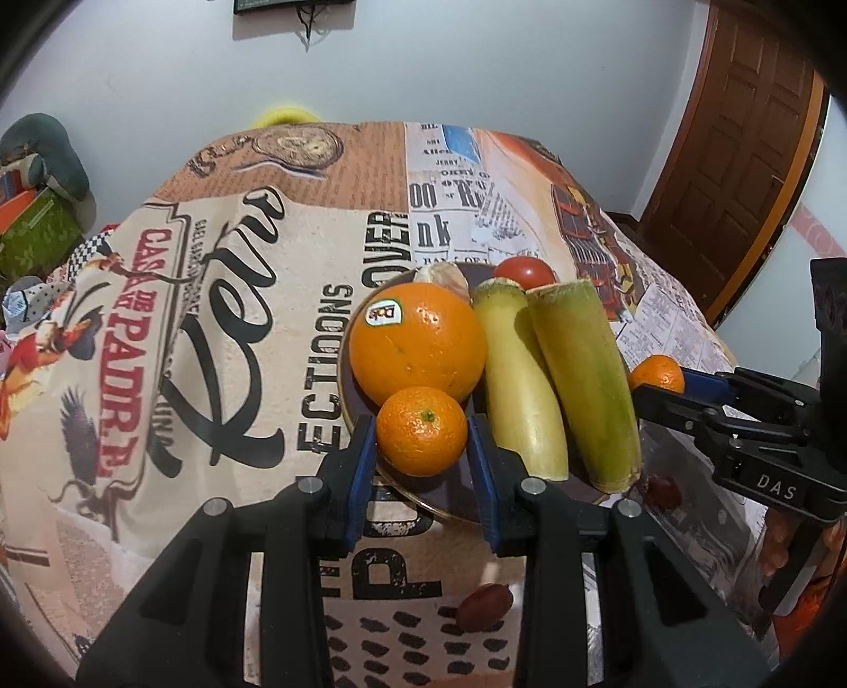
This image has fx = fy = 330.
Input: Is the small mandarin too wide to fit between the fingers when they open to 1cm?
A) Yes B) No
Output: A)
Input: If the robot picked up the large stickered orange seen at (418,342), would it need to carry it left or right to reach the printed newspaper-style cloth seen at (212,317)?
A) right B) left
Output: B)
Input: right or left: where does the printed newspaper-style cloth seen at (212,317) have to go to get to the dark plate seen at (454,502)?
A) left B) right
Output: B)
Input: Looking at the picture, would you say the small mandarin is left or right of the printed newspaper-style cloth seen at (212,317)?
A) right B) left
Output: A)
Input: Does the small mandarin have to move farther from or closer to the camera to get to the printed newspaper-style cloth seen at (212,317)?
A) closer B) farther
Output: B)
